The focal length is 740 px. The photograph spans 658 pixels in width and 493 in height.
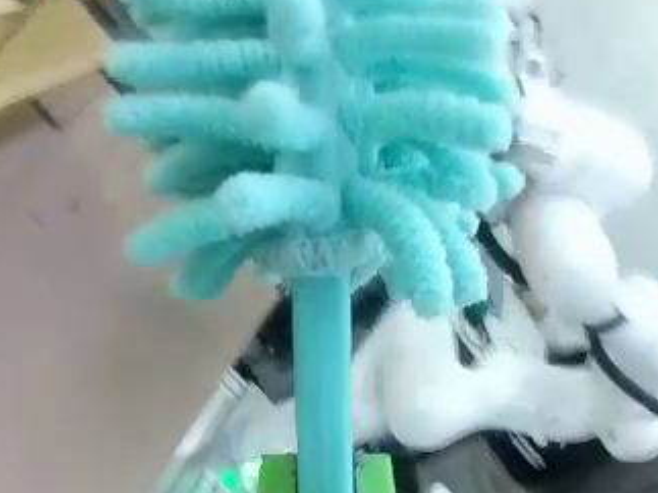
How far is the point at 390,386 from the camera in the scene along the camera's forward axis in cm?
101.2

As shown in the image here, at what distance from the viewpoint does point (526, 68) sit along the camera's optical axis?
2.364ft

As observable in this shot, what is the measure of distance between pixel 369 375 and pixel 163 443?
32.6 cm

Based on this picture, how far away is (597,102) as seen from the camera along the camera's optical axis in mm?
3389

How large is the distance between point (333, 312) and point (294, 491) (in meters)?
0.033

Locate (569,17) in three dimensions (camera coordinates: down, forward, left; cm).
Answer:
(-108.6, 323.5, -111.9)

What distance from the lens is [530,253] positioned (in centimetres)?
76.5

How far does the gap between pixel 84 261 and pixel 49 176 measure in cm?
13.6

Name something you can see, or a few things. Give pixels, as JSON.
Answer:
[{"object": "teal chenille duster", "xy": [316, 78]}]

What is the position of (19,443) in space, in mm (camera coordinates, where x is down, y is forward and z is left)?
(198, 697, 320)

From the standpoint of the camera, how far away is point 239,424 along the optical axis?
46.64 inches

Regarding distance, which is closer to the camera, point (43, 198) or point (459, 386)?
point (43, 198)

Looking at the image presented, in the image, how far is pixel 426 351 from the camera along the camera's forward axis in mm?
1020

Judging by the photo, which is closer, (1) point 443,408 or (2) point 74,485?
(2) point 74,485

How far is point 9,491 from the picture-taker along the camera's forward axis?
2.143ft

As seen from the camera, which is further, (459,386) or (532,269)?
(459,386)

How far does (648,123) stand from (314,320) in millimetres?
3654

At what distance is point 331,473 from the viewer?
118 millimetres
